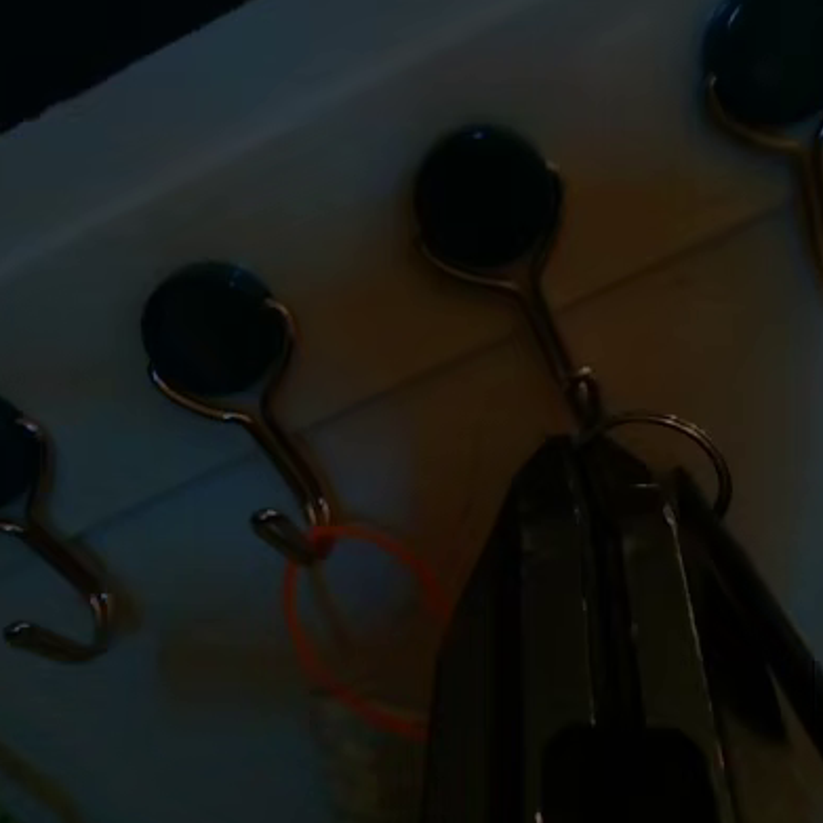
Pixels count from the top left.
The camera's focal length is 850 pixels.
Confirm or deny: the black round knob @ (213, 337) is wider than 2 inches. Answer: No
